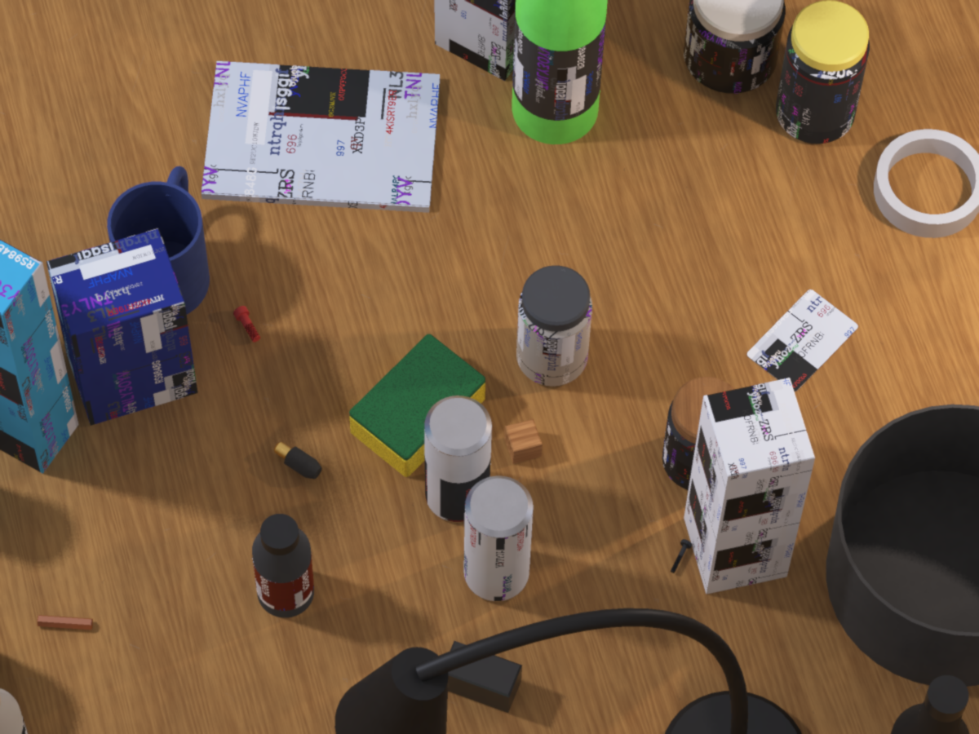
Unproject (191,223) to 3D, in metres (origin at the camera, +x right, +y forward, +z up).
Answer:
(-0.251, 2.735, 0.120)

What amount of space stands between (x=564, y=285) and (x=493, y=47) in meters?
0.286

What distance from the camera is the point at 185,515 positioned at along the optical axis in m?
2.671

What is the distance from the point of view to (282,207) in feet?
9.204

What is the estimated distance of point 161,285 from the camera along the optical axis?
258.6 centimetres

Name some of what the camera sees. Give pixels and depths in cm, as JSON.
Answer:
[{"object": "can", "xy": [498, 537], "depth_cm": 252.4}, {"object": "bolt", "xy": [246, 322], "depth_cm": 274.2}]

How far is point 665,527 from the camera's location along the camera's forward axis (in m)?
2.672

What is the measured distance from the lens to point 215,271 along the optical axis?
2.776m

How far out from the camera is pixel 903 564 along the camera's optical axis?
104.53 inches

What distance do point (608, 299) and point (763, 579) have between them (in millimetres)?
288

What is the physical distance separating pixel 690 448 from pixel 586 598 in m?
0.151

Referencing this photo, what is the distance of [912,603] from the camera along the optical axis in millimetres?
2639

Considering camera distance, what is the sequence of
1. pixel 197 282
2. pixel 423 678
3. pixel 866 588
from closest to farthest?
pixel 423 678, pixel 866 588, pixel 197 282

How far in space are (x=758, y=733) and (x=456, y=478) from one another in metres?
0.313

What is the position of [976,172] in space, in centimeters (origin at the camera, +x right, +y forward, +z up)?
(41.9, 280.3, 16.8)

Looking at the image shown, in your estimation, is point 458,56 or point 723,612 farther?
point 458,56

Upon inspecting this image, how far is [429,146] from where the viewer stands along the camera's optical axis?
282.4 cm
